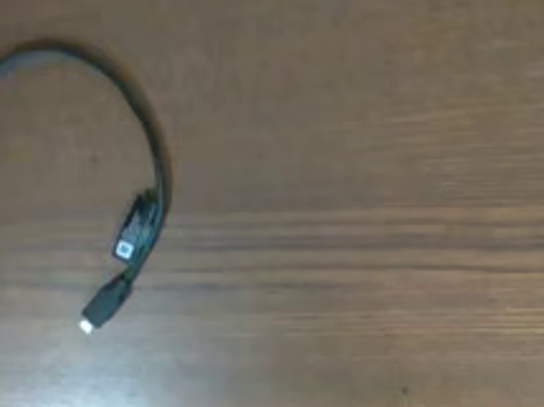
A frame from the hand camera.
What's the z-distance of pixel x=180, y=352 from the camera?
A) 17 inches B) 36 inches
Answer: A
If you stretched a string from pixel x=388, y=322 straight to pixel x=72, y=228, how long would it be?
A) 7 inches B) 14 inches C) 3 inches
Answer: A
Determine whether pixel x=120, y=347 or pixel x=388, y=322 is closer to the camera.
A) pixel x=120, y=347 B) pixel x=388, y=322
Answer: B
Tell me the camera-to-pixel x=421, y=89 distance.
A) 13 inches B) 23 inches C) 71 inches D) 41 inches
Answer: A
